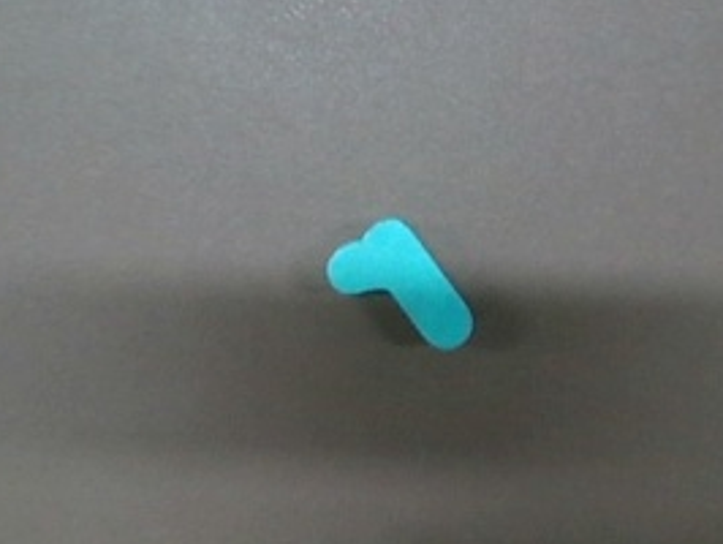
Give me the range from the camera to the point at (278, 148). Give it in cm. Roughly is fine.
The depth is 19 centimetres.

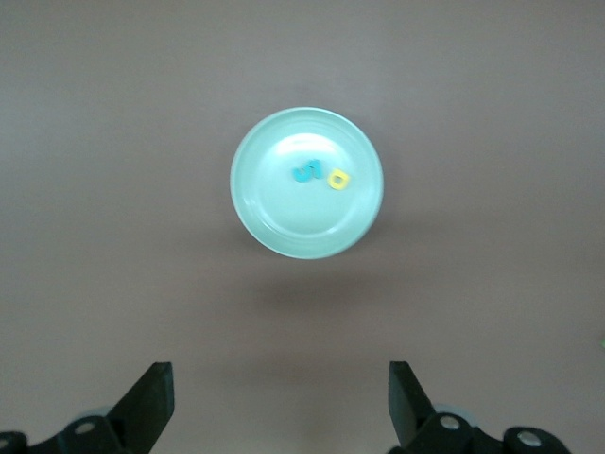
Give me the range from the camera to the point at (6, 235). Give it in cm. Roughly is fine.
The depth is 54 centimetres.

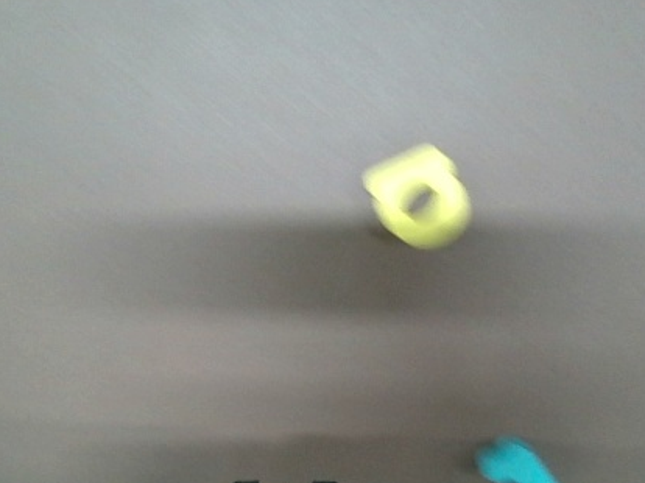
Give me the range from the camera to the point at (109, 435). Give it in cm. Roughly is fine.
The depth is 21 centimetres.

